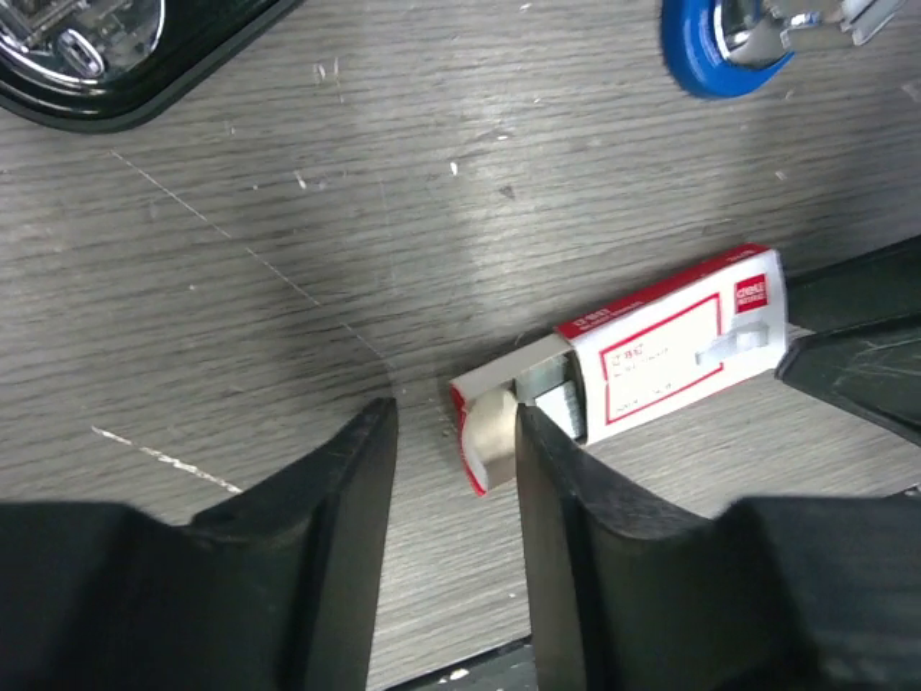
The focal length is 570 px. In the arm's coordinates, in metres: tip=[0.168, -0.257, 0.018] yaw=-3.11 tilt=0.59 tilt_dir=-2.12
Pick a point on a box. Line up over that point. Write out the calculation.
Box: pixel (705, 330)
Going straight down, the gripper lands at: (447, 404)
Offset right in the image ≈ 0.074 m
Offset up in the image ≈ 0.017 m
Image right, in the arm's axes = (cos(yaw), sin(yaw)) = (cos(-3.11), sin(-3.11)) = (-1.000, -0.032)
Image up, in the arm's axes = (-sin(yaw), cos(yaw)) = (0.032, -1.000)
Move = offset right × image right + offset up × image up = 0.074 × (-1.000, -0.032) + 0.017 × (0.032, -1.000) = (-0.073, -0.019) m
Goal = tip + move = (0.168, -0.257) + (-0.073, -0.019) = (0.095, -0.276) m
Length of the move = √((-0.073)² + (-0.019)²) = 0.075 m
Already lined up (within 0.02 m)? 0.075 ≥ 0.02, so no
